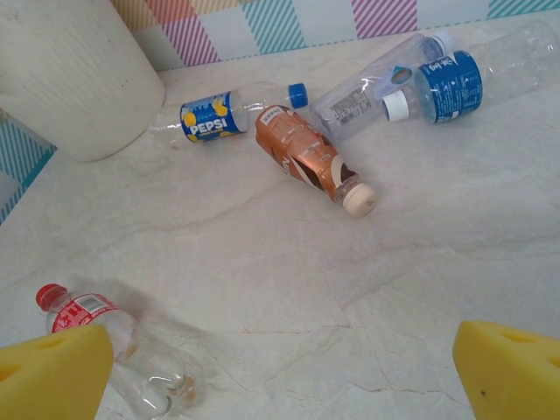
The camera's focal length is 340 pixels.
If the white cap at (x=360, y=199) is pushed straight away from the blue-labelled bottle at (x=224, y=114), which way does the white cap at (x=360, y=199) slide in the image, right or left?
Right.
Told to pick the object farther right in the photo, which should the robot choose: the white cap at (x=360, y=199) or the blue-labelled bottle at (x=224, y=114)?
The white cap.
